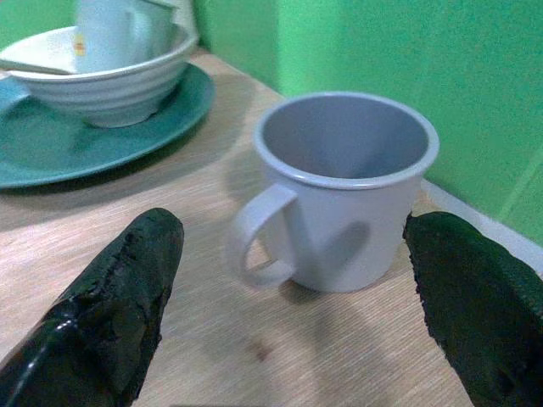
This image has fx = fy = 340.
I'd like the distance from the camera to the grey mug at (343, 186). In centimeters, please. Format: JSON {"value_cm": 12.5}
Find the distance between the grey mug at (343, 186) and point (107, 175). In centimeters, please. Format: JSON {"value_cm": 19.0}
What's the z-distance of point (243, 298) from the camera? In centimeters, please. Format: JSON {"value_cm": 17.3}
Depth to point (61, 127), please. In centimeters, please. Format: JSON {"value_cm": 29.5}
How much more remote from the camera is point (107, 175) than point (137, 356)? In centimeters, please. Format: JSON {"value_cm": 17.8}
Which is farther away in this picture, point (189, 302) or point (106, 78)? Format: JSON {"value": "point (106, 78)"}
